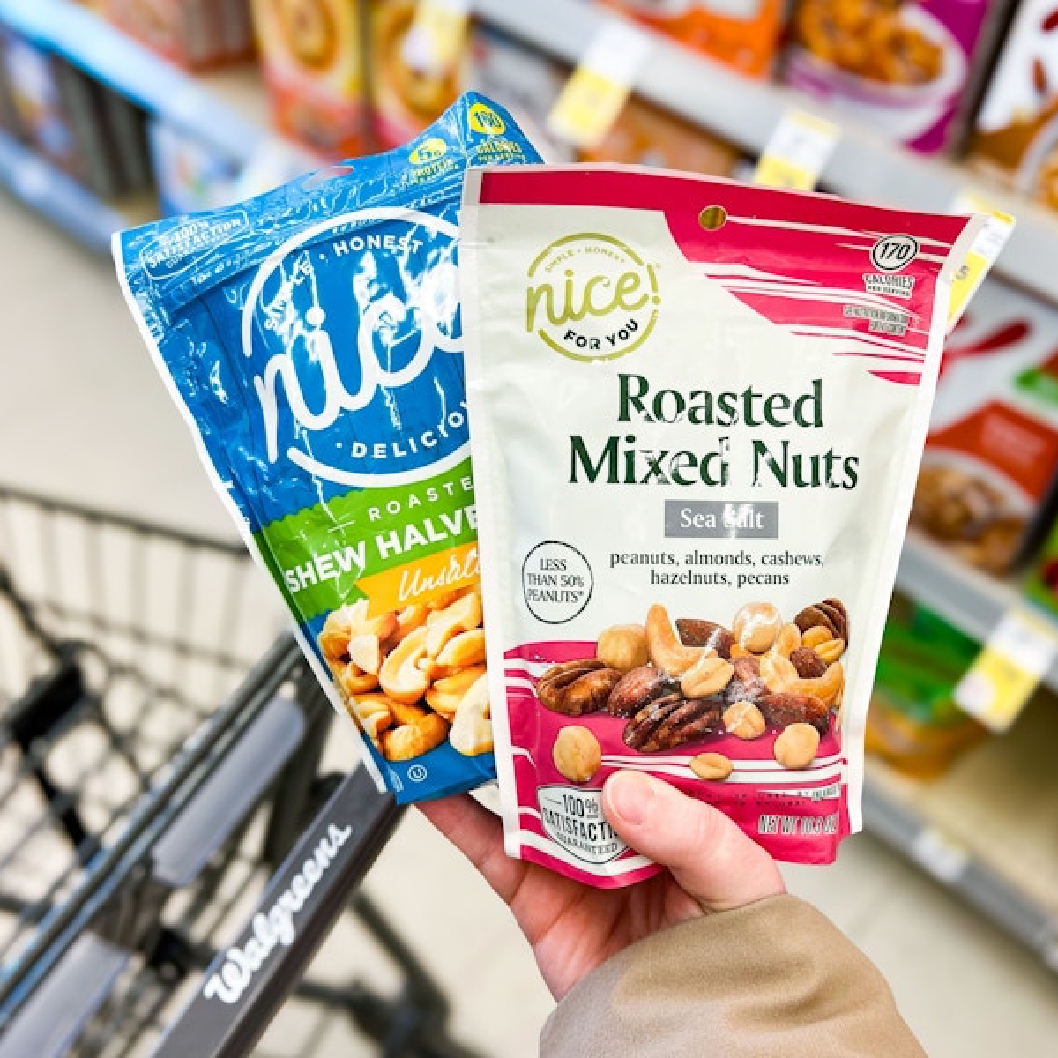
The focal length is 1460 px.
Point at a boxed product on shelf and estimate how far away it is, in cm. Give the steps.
Location: (1007, 422)
Edges: (961, 556), (1043, 302)
Apparent size = sqrt((1043 - 961)^2 + (556 - 302)^2) = 267 px
Real size ≈ 28.9 cm
Depth = focal length * real size / apparent size = 1460 * 28.9 / 267 = 158.0 cm
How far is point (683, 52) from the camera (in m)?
1.594
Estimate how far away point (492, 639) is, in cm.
98.9
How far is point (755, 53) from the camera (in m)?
1.545
